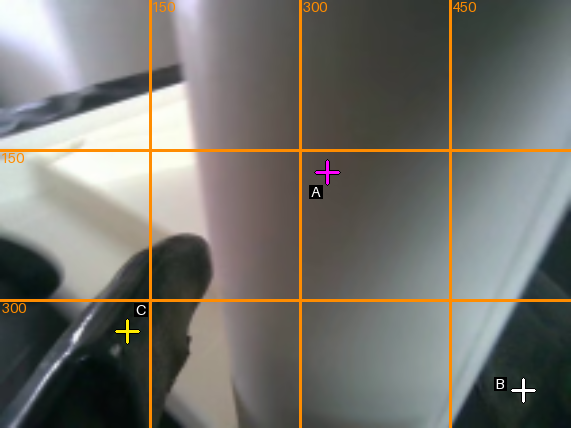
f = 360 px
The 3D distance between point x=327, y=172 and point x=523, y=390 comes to 5.2 cm.
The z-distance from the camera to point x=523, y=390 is 6.1 cm.
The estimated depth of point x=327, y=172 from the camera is 4.6 cm.
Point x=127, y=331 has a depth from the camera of 5.9 cm.
